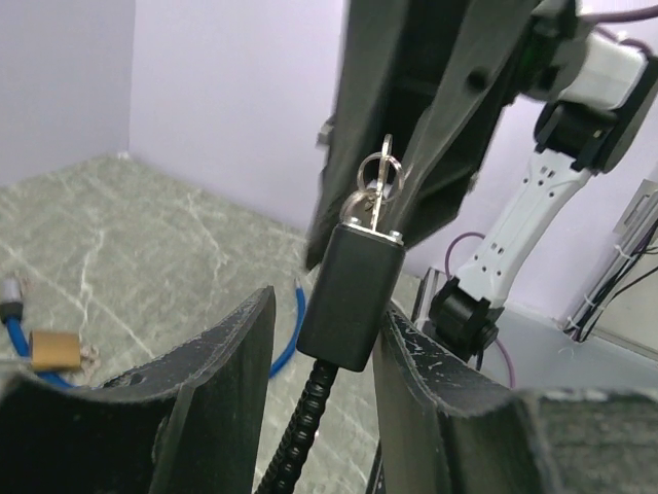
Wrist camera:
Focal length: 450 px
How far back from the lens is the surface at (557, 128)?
48.4 cm.
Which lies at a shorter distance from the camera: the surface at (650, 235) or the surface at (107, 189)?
The surface at (650, 235).
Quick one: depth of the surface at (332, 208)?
15.4 cm.
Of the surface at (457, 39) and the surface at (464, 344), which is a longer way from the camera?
The surface at (464, 344).
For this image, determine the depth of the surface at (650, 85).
42.0 cm.
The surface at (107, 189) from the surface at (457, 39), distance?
81.6 cm.
